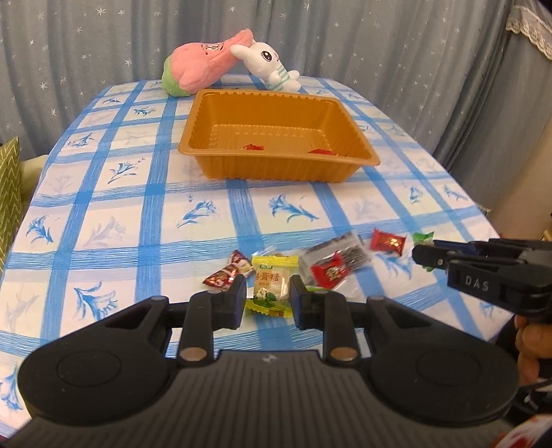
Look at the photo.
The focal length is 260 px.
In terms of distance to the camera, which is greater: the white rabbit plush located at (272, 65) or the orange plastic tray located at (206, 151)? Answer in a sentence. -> The white rabbit plush is further away.
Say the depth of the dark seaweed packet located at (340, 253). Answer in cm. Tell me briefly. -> Roughly 26.5 cm.
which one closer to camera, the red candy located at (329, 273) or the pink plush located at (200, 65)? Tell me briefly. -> The red candy, by the look of it.
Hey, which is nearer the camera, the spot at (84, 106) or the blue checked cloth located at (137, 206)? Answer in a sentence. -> That's the blue checked cloth located at (137, 206).
